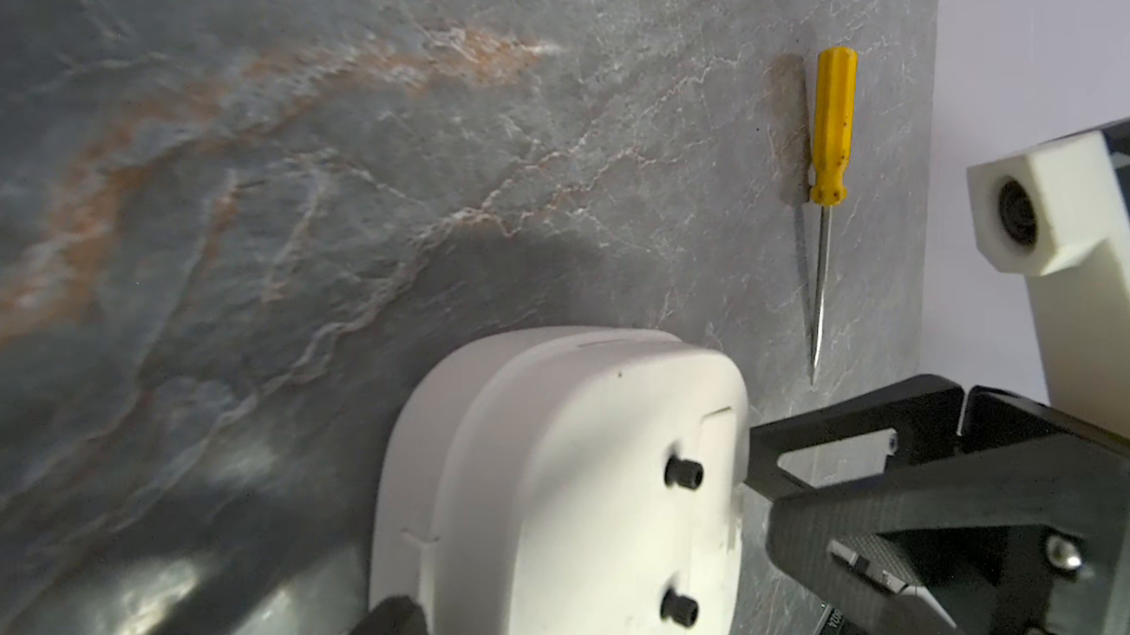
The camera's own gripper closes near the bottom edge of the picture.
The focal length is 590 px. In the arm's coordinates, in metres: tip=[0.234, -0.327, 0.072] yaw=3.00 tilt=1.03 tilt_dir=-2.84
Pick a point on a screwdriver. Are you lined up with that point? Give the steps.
Screwdriver: pixel (832, 143)
Spot straight below the gripper: (578, 598)
Gap right in the picture ≈ 0.208 m
Gap up in the picture ≈ 0.099 m
Picture right, in the arm's axes = (cos(yaw), sin(yaw)) = (cos(3.00), sin(3.00)) = (-0.990, 0.141)
Picture up, in the arm's axes = (-sin(yaw), cos(yaw)) = (-0.141, -0.990)
Move = gap right · picture right + gap up · picture up = 0.208 · (-0.990, 0.141) + 0.099 · (-0.141, -0.990) = (-0.220, -0.069) m
Target = tip + move = (0.234, -0.327) + (-0.220, -0.069) = (0.014, -0.396) m
Length of the move = √((-0.220)² + (-0.069)²) = 0.231 m
Lined up (within 0.02 m)? 0.231 ≥ 0.02, so no
